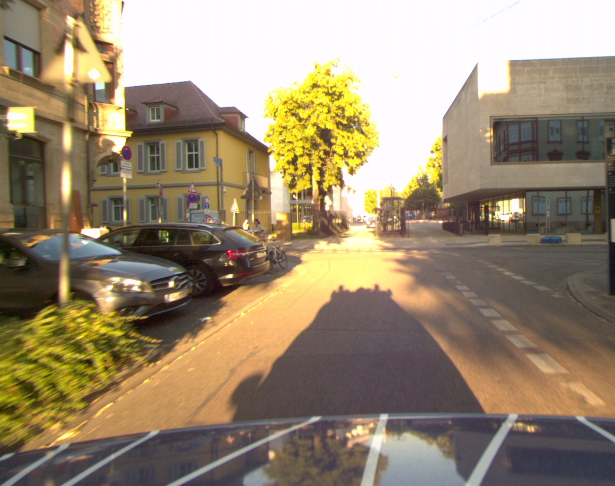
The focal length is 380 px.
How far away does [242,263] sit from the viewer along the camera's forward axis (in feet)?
26.6

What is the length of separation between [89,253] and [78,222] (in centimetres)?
703

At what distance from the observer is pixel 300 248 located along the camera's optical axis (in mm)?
22802

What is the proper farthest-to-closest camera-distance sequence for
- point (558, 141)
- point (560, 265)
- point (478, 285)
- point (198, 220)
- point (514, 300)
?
point (558, 141)
point (198, 220)
point (560, 265)
point (478, 285)
point (514, 300)

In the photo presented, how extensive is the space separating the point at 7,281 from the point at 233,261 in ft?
10.6

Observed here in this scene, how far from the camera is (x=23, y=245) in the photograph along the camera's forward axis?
6.40 meters

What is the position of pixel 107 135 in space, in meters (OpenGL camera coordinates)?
(-6.38, 3.62, -14.17)

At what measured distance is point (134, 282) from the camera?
234 inches

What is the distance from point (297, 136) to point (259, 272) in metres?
19.7

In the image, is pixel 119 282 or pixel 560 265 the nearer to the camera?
pixel 119 282

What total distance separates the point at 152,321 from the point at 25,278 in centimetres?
162

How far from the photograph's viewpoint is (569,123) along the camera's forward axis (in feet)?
97.5

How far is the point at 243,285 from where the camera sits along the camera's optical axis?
8.11 meters

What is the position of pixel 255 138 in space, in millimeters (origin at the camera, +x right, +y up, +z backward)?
(-4293, 9590, -36300)

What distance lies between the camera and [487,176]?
2053cm

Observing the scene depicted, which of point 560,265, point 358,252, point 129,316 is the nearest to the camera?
point 129,316

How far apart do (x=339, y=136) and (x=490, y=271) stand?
65.1 feet

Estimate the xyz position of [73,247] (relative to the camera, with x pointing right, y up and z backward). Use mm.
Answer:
(-3715, -53, -7285)

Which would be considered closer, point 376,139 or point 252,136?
point 376,139

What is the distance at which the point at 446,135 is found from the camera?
31.5 meters

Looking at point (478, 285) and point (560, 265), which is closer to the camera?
point (478, 285)

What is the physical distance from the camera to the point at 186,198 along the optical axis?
25599 mm

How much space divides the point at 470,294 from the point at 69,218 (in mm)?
11778
